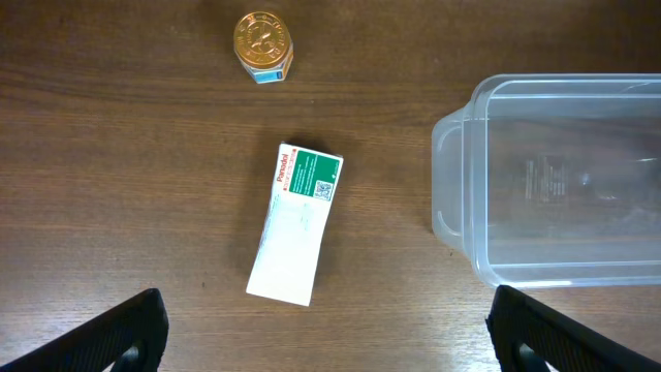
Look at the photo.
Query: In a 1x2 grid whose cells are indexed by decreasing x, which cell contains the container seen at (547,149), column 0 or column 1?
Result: Column 0
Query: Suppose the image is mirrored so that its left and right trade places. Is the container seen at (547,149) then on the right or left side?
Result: Left
